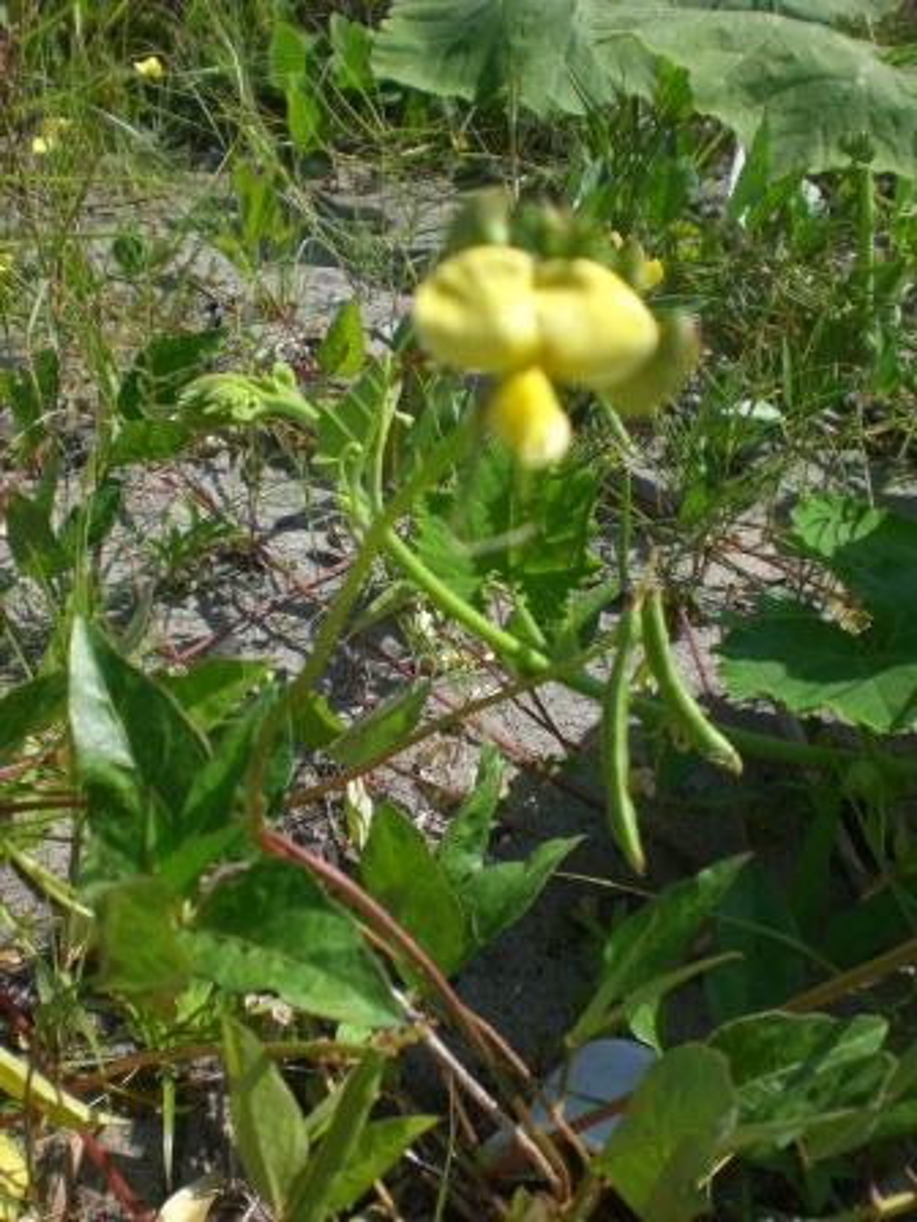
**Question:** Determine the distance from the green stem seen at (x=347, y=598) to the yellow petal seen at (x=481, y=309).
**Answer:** That's roughly 7.3 centimetres.

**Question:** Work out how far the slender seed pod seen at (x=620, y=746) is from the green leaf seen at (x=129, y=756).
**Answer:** 8.2 centimetres or so.

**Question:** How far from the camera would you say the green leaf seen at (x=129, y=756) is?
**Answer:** Its depth is about 41.9 centimetres.

